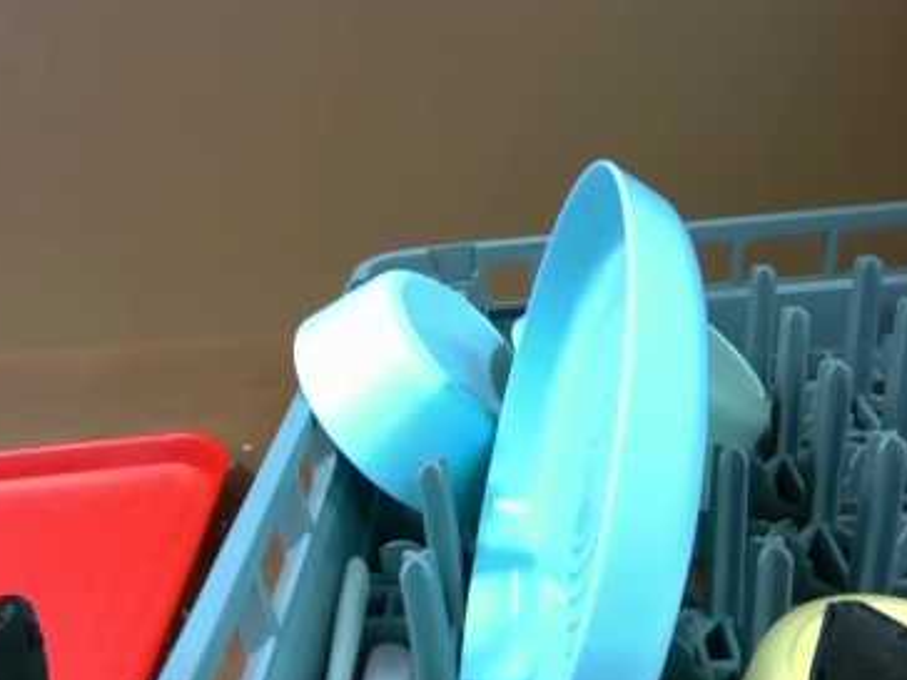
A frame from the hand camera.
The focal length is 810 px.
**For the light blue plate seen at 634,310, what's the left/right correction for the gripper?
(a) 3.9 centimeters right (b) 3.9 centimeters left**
a

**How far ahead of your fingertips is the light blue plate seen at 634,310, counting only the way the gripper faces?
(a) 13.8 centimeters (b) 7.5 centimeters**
b

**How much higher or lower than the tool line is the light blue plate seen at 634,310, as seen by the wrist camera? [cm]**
1.1 centimeters up.

